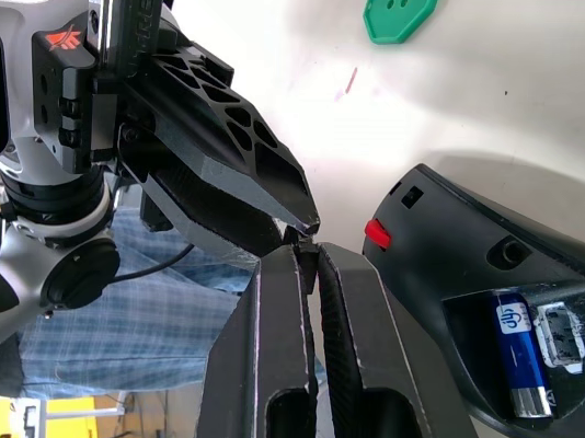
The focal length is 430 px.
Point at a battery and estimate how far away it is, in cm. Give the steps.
Position in the image: (515, 350)
Edges: (508, 293), (536, 417)
Size in the image = √((536 - 508)² + (417 - 293)²) = 127 px
Real size ≈ 3.4 cm
Depth = focal length × real size / size in the image = 430 × 3.4 / 127 = 11.5 cm
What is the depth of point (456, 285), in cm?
13.1
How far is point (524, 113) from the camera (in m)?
0.144
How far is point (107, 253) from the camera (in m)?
0.321
